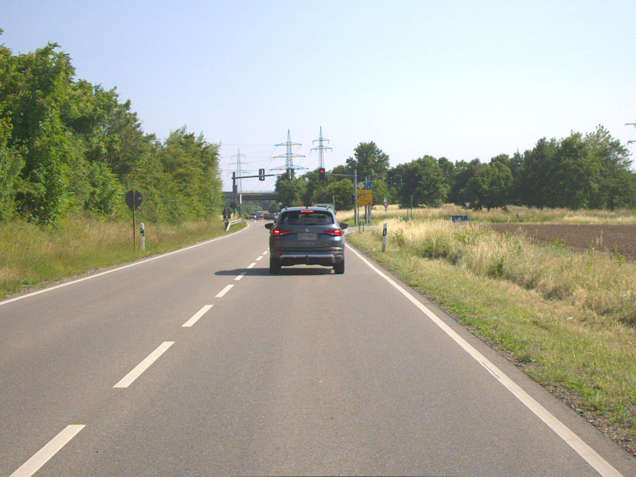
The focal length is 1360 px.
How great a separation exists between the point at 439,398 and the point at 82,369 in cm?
371

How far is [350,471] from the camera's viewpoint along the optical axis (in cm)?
794

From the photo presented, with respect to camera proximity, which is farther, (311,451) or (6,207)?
(6,207)

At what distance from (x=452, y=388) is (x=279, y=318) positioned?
7103mm

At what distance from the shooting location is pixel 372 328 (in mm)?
17224

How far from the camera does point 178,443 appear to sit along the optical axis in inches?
351

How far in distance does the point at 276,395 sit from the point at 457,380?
1.86 meters

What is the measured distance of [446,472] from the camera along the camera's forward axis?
7.93 metres

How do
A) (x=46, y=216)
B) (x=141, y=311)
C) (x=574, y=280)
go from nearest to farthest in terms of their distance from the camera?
1. (x=141, y=311)
2. (x=574, y=280)
3. (x=46, y=216)

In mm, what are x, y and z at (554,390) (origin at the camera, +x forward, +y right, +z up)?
(11586, 2015, -1288)

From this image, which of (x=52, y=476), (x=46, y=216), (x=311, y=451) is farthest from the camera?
(x=46, y=216)

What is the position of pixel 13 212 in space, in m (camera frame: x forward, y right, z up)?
(41.27, -9.20, 0.78)

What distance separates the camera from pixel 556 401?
10833 millimetres

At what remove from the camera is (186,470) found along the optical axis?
789cm

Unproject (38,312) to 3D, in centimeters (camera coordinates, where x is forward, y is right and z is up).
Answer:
(1979, -404, -106)

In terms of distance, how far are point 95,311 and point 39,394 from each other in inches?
346

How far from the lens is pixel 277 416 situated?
1009cm

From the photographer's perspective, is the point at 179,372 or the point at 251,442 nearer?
the point at 251,442

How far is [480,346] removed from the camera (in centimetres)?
1512

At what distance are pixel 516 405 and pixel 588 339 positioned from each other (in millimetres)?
5390

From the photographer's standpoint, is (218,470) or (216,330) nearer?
(218,470)

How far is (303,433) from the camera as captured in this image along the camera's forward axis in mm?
9329

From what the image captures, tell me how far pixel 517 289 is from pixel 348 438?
17013 millimetres
